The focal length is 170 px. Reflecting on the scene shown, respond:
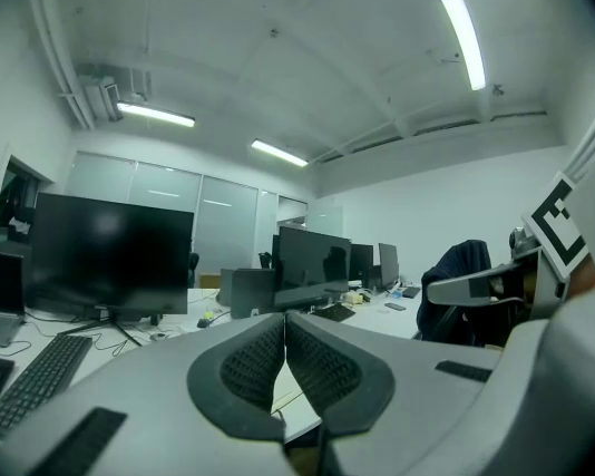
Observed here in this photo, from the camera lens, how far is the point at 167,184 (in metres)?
2.577

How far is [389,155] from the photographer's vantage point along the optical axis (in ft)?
11.393

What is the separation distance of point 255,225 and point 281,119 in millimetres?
2488

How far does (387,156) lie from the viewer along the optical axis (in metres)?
3.519

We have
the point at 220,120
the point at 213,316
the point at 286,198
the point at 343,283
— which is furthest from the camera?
the point at 286,198

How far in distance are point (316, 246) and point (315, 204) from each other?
4104 mm

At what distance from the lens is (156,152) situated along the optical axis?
239.9cm

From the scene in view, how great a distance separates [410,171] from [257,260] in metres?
3.877

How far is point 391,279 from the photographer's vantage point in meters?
1.692

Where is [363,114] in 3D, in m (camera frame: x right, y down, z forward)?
(1.391, -2.489, 2.854)

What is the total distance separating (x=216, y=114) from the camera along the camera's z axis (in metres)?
3.055

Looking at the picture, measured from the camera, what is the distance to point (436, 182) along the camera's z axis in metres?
2.662

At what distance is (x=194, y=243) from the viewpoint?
9.563 ft

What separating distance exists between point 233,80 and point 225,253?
3320mm

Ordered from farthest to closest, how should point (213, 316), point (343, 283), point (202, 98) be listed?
point (202, 98), point (343, 283), point (213, 316)

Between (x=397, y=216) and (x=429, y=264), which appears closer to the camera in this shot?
(x=429, y=264)

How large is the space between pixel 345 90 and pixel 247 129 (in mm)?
2512

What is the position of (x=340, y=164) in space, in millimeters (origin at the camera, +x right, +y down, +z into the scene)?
(1266, -2122, 4602)

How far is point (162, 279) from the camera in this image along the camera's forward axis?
47.9cm

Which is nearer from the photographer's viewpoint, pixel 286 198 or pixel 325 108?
pixel 325 108

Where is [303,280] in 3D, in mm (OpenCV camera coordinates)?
(33, 221, 873)

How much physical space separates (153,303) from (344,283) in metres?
1.099
